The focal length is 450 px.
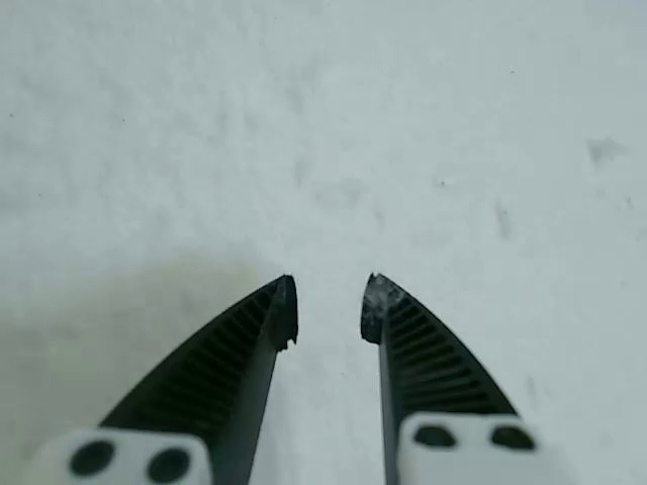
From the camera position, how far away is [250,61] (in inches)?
7.33

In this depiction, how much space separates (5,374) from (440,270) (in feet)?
0.525

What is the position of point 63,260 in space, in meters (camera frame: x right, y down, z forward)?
(-0.086, 0.005, 0.145)

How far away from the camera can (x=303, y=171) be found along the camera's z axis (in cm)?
18.3

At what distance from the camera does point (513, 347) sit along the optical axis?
20.3cm

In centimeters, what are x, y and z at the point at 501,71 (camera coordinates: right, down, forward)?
(8.6, -8.8, 23.4)

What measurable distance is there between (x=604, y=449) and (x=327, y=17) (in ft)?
0.760

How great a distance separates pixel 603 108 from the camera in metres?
0.253

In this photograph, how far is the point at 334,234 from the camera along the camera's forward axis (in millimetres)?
184

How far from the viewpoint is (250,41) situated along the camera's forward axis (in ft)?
0.618

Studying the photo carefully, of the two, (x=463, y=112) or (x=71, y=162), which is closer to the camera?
(x=71, y=162)

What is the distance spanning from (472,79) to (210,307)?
166mm

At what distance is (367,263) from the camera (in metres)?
0.187

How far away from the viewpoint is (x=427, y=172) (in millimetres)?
205

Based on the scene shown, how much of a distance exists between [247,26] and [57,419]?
159 millimetres

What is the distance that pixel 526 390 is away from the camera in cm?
20.0

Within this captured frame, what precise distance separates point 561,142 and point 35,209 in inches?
9.25

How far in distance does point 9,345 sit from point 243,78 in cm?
12.3

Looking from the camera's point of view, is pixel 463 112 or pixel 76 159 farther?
pixel 463 112

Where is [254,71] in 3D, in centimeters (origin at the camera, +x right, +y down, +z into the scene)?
(-3.2, -7.0, 18.6)

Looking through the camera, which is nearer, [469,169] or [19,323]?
[19,323]
